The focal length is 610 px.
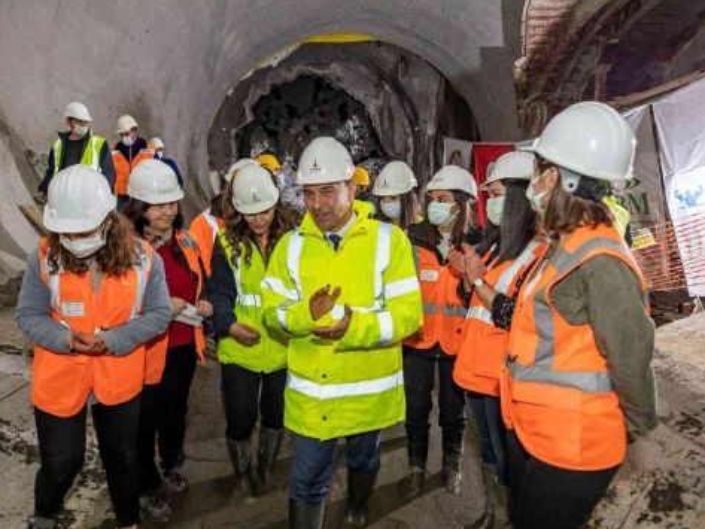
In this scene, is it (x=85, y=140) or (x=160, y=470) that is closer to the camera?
(x=160, y=470)

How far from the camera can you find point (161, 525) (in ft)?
9.75

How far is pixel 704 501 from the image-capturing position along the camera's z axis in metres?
2.56

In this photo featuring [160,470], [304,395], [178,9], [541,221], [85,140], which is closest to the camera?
[541,221]

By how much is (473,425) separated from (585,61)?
5.50 meters

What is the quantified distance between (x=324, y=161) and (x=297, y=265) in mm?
425

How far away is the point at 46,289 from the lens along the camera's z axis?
2192mm

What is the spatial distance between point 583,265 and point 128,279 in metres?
1.57

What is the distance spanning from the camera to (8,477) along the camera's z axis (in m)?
2.73

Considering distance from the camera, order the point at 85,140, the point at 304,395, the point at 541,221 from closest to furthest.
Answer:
the point at 541,221, the point at 304,395, the point at 85,140

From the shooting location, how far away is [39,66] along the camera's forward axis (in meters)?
5.21

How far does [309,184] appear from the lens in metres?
2.39

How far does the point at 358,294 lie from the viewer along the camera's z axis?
92.6 inches

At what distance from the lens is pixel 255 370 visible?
10.1 ft

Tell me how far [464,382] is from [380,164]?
933 centimetres

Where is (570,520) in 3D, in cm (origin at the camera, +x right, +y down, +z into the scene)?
(61, 73, 179)

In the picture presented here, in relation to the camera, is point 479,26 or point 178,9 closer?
point 178,9

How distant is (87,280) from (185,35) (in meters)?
5.29

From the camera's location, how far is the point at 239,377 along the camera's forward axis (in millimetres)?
3091

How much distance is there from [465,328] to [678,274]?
511 cm

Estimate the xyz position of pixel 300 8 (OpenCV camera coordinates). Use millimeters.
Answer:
(-675, -3298, 7761)

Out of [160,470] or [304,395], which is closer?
[304,395]

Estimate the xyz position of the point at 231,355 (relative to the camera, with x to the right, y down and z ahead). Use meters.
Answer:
(-0.61, 0.46, 3.08)
